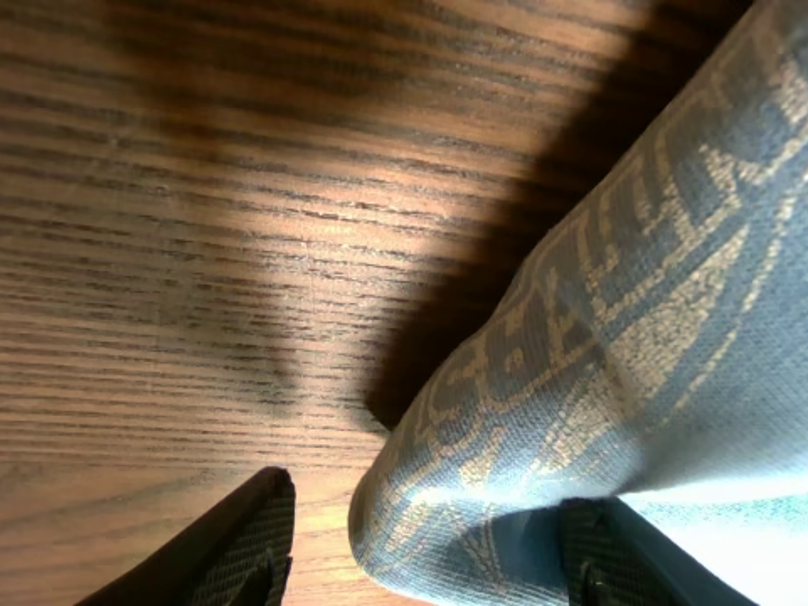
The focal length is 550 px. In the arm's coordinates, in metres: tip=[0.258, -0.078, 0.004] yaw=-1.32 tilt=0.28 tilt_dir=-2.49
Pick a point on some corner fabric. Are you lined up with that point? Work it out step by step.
Corner fabric: pixel (711, 369)
Where the gripper would land: (425, 497)
Gap right in the picture ~ 0.038 m
Gap up in the picture ~ 0.033 m
Picture right, in the arm's axes = (cos(yaw), sin(yaw)) = (cos(-1.32), sin(-1.32)) = (0.248, -0.969)
Picture up, in the arm's axes = (-sin(yaw), cos(yaw)) = (0.969, 0.248)
Move = gap right * picture right + gap up * picture up = 0.038 * (0.248, -0.969) + 0.033 * (0.969, 0.248) = (0.041, -0.029) m
Goal = tip + move = (0.258, -0.078) + (0.041, -0.029) = (0.299, -0.107) m
Distance to move = sqrt(0.041**2 + (-0.029)**2) = 0.050 m
Lined up (within 0.02 m)? 0.050 >= 0.02, so no
